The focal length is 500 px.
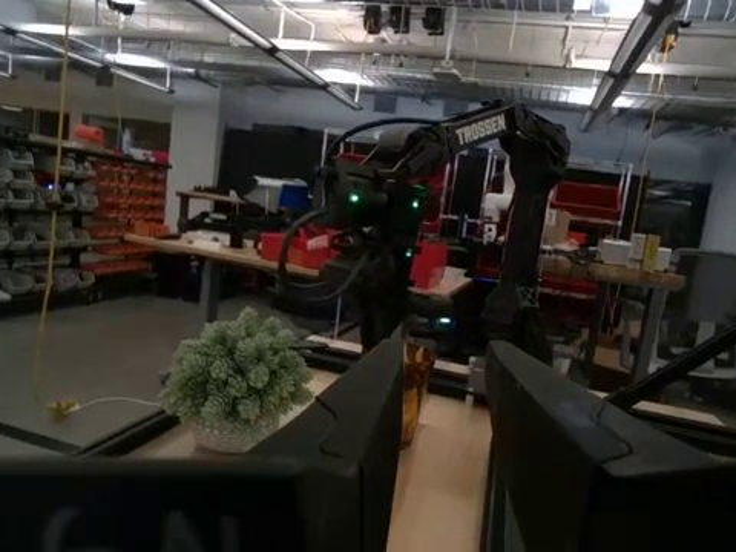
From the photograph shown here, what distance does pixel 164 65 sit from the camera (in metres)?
5.234

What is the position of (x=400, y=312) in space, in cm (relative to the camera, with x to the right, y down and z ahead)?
(4.1, 4.4, 60.5)

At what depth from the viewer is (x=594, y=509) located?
0.060 meters

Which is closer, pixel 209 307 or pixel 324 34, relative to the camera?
pixel 209 307

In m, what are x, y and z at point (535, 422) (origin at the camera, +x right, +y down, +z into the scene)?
(0.027, 0.024, 0.078)

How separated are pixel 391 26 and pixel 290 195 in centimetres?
165.6

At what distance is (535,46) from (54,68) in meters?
4.638

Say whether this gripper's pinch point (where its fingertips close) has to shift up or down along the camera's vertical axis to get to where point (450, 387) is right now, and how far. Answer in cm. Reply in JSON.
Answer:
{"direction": "down", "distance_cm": 15.5}

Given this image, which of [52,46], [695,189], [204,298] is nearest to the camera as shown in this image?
[204,298]

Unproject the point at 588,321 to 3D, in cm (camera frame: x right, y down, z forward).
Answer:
(147.2, 30.3, 320.2)

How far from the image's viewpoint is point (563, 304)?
10.682ft

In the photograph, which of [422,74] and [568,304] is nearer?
[568,304]

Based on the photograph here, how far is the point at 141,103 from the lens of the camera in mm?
5383

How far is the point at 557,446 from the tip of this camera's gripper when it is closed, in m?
0.039

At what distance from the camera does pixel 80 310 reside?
160.57 inches

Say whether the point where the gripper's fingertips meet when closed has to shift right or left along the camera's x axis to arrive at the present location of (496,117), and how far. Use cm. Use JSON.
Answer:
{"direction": "right", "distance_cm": 15.5}

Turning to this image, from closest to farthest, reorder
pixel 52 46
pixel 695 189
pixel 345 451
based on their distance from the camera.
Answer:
pixel 345 451
pixel 695 189
pixel 52 46

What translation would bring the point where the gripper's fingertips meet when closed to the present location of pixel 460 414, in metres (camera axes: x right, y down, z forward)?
(0.113, 0.177, 0.584)

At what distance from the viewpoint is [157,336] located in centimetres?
366.5

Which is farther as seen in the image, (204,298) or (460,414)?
(204,298)

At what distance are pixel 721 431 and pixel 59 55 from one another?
6.226 m

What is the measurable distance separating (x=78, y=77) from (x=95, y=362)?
3.610 m

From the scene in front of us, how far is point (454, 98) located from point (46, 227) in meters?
3.707

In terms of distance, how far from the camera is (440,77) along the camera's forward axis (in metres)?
4.578

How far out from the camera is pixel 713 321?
7.395ft

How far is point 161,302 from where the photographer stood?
4.588 m

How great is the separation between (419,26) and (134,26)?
103.82 inches
